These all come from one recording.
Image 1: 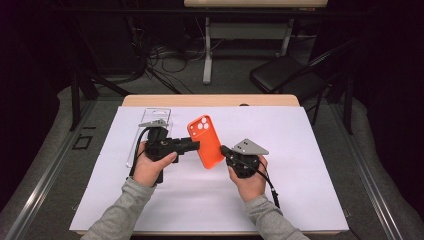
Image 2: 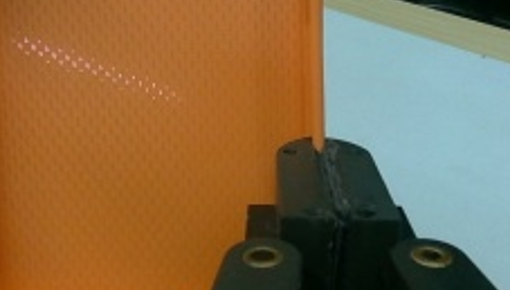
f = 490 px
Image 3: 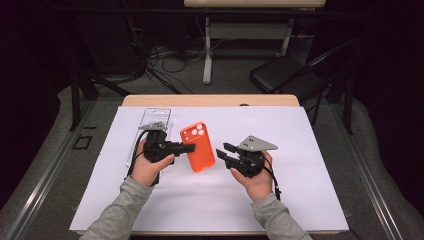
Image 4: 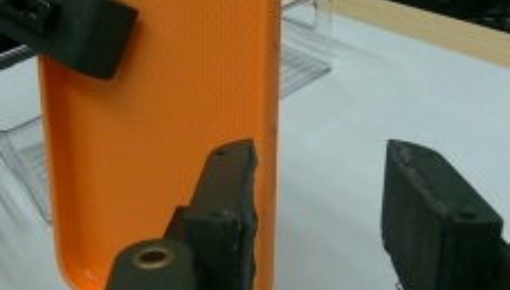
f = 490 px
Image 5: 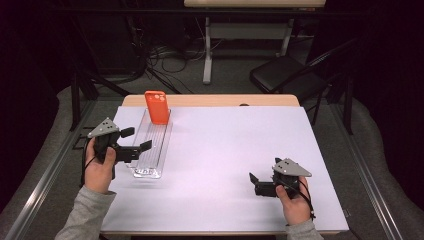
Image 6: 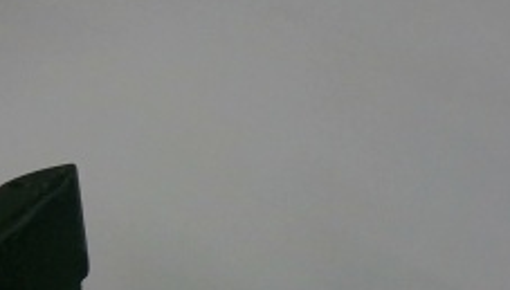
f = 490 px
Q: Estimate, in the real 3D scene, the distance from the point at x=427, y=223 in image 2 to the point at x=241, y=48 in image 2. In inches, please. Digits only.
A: 6.9
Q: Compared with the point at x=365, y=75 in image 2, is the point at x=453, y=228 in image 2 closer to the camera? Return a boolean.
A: True
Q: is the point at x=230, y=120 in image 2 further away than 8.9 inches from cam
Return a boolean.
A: False
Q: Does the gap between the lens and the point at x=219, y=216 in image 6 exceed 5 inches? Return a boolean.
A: True
